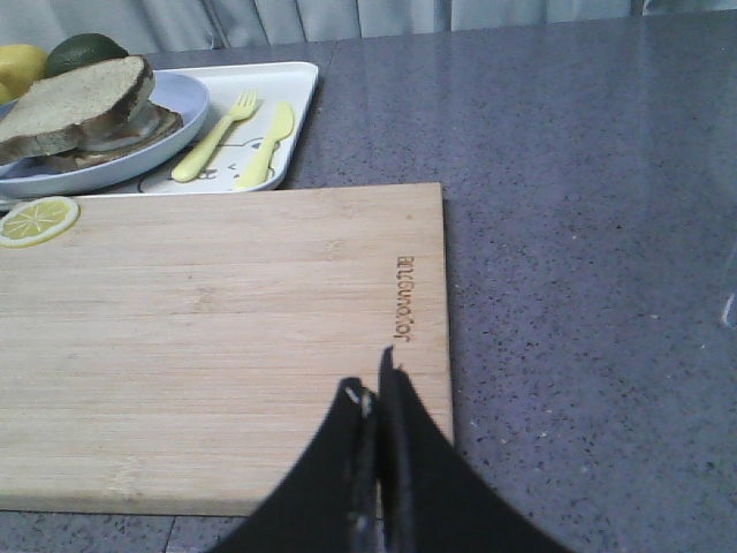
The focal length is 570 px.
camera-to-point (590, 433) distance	27 cm
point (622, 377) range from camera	29 cm
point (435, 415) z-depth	26 cm
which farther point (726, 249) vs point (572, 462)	Point (726, 249)
